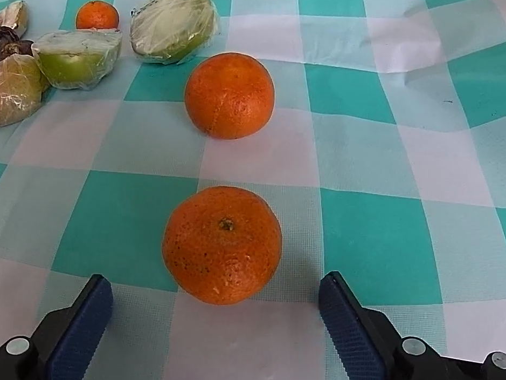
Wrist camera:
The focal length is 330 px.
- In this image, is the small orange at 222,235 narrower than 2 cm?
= Nope
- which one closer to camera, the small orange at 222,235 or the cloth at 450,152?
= small orange
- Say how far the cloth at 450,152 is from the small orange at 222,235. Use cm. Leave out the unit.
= 16.1
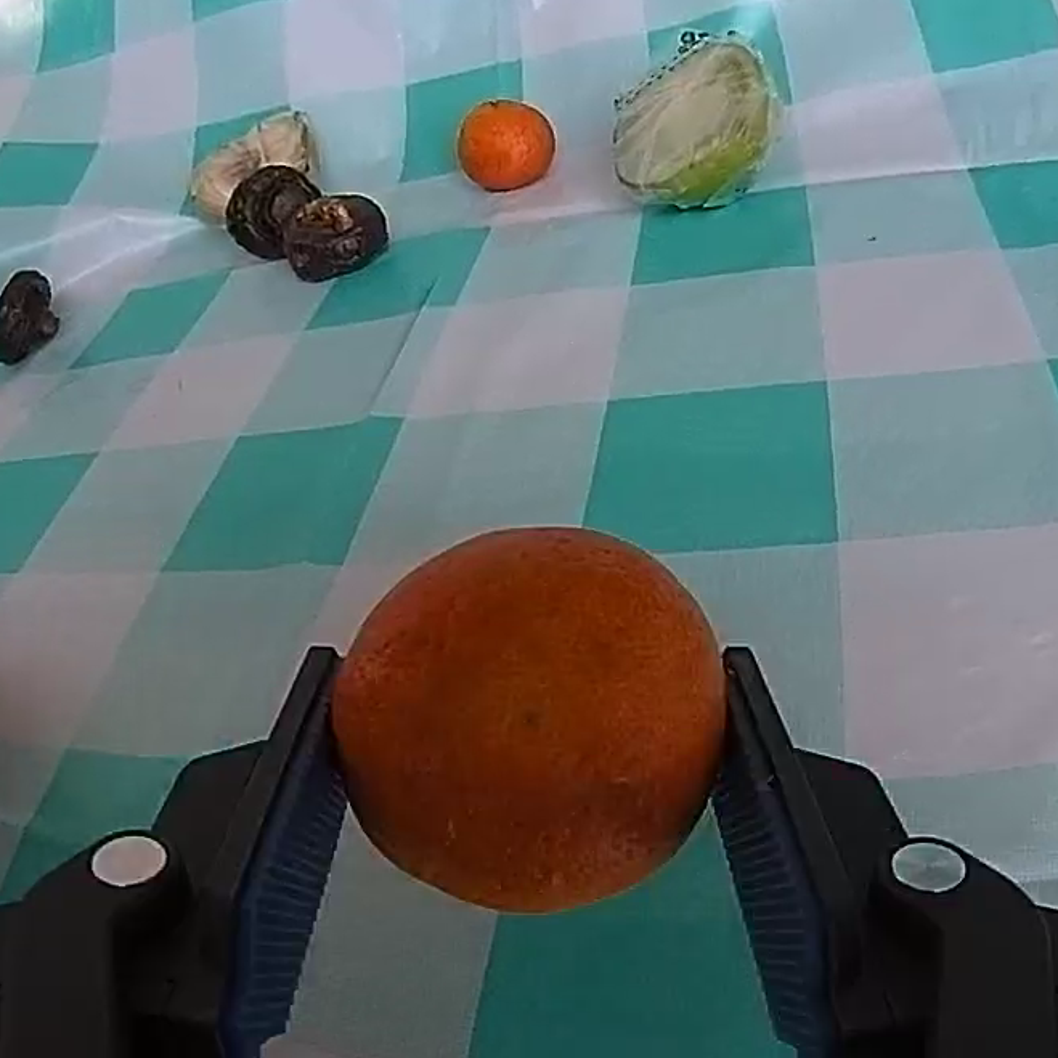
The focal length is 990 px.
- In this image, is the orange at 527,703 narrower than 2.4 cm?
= Nope
